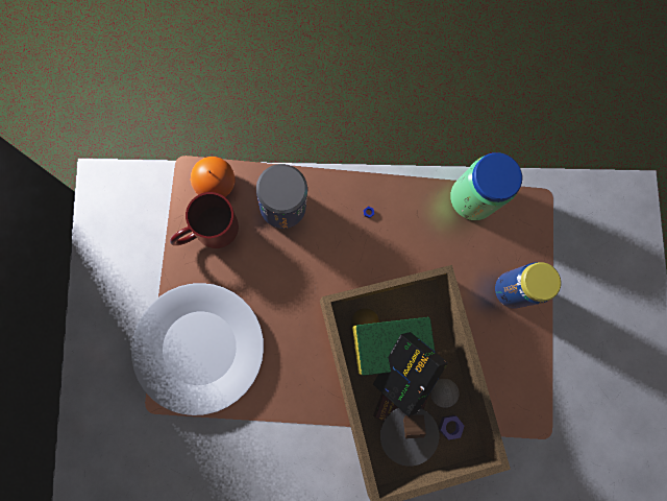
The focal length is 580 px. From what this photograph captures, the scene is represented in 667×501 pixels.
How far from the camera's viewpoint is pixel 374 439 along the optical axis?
881mm

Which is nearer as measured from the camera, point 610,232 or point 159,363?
point 159,363

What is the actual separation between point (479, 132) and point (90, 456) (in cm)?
128.0

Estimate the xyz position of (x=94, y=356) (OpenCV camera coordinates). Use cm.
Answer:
(-36.2, 16.0, 87.7)

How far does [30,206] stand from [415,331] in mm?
662

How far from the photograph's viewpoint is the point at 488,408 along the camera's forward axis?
0.830 meters

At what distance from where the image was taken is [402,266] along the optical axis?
0.934 meters

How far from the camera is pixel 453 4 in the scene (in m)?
1.710

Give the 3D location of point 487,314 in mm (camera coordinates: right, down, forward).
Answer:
(247, 103, 930)

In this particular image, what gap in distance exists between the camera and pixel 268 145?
1.594 metres

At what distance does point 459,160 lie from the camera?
5.337 feet

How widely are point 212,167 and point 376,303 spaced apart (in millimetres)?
330

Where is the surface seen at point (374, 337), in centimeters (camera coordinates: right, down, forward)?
(5.9, 12.4, 82.9)

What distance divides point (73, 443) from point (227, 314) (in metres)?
0.290

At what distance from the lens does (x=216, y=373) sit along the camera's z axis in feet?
2.890

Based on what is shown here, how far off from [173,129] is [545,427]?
46.84 inches

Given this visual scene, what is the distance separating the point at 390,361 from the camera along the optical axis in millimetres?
824

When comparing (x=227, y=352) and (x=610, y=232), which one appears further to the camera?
(x=610, y=232)

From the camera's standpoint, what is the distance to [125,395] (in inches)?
34.26

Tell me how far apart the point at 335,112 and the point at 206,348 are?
3.065 ft
